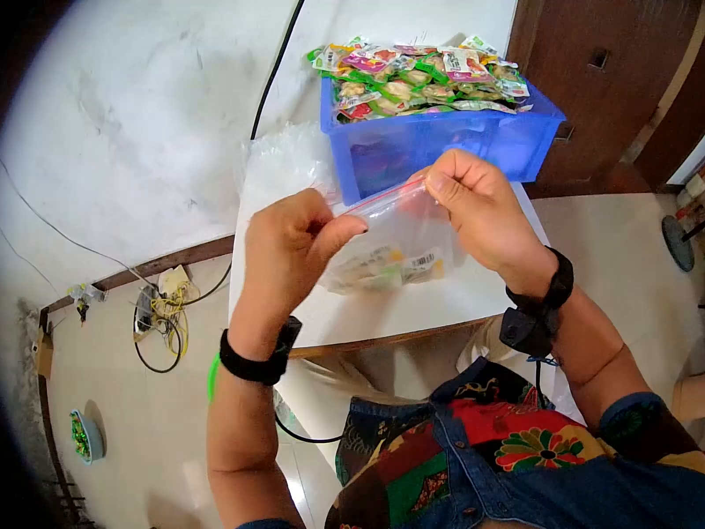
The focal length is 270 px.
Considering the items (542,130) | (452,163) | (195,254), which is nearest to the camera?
(452,163)

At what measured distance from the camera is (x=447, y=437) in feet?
0.752

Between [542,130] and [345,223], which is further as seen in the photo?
[542,130]

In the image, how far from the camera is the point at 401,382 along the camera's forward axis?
821 mm

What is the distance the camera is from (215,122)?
0.585 metres

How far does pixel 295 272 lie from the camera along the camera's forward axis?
0.196 meters

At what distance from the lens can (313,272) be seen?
0.685ft

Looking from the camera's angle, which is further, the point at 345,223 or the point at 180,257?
the point at 180,257

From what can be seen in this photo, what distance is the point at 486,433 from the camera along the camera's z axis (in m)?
0.218

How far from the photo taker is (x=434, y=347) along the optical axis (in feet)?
2.789

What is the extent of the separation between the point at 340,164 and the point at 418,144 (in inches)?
5.13

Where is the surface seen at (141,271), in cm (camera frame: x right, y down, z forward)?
(-112.2, 2.7, 111.2)

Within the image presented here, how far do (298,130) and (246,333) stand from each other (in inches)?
18.63

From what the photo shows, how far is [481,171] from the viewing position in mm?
183

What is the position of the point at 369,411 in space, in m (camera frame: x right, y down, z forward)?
(0.023, 0.253, 0.420)

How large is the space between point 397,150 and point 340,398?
1.391 feet

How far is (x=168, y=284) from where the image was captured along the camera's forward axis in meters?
1.081

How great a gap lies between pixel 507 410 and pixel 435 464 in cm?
11.8

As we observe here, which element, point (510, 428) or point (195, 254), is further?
point (195, 254)

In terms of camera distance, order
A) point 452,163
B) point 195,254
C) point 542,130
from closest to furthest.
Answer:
point 452,163
point 542,130
point 195,254

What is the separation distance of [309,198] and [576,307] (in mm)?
259

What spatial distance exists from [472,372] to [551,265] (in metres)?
0.324

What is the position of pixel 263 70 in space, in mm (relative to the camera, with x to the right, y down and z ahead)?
(-221, -434, 478)
